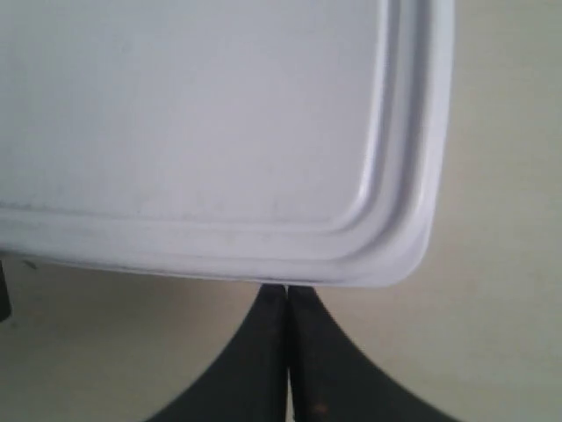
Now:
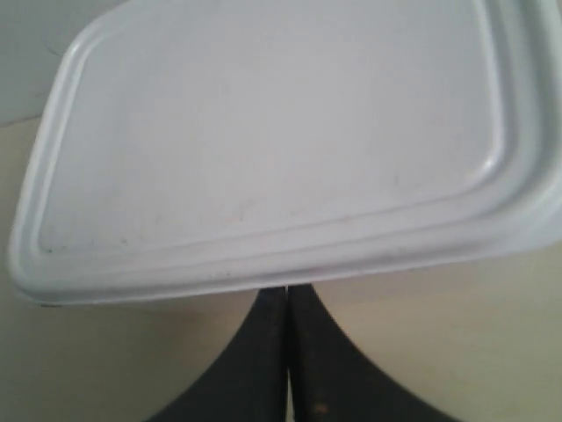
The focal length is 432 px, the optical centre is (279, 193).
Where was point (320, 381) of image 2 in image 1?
on the gripper
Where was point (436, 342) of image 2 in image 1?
out of view
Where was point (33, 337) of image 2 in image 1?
out of view
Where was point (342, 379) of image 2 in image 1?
on the gripper
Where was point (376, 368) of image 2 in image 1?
on the gripper
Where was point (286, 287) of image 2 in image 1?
on the gripper
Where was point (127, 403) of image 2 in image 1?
out of view
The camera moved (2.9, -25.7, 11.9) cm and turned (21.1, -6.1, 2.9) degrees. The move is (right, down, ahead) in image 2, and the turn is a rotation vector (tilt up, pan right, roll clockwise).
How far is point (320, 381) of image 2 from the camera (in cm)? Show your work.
In image 1: it moves with the camera, so can't triangulate
Depth by eye ≈ 7.1 cm
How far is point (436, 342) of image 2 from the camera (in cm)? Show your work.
In image 1: out of view, so can't triangulate
Depth by eye ≈ 15.1 cm
